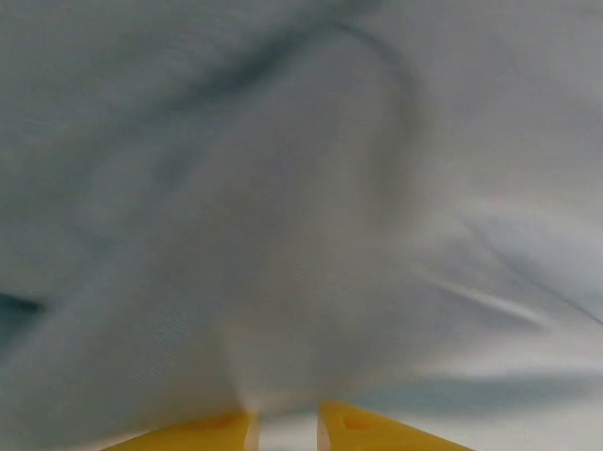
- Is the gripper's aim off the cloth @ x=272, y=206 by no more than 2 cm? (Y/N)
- N
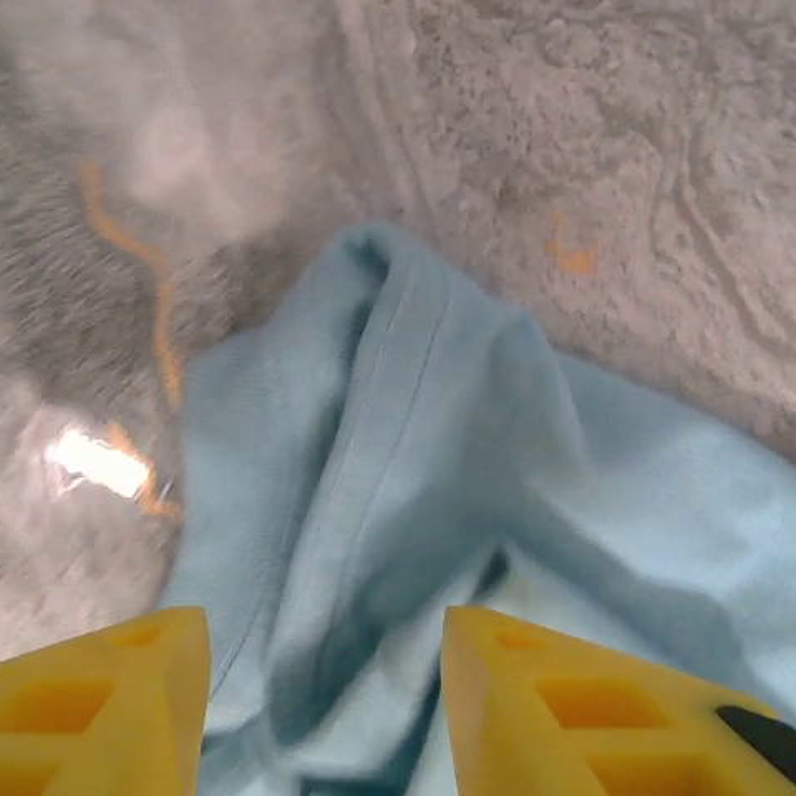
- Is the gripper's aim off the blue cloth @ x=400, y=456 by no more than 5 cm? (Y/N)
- Y
